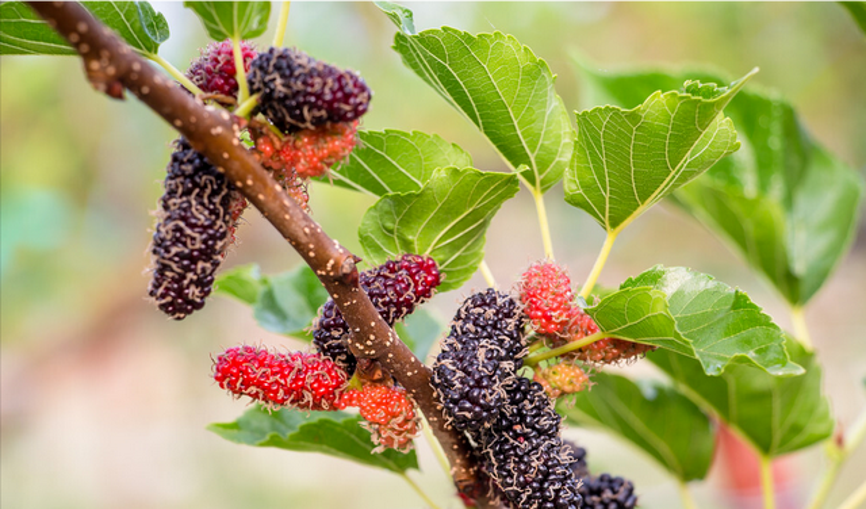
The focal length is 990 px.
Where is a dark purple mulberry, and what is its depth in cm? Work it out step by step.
Pixel: (190, 232)
Edge pixels: (177, 318), (200, 155)
Size in the image = √((200 - 177)² + (318 - 155)²) = 165 px
True size ≈ 2.7 cm
Depth = focal length · true size / size in the image = 990 · 2.7 / 165 = 16.2 cm
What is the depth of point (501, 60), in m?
0.199
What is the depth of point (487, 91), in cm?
20.4
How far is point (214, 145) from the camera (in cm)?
15.5
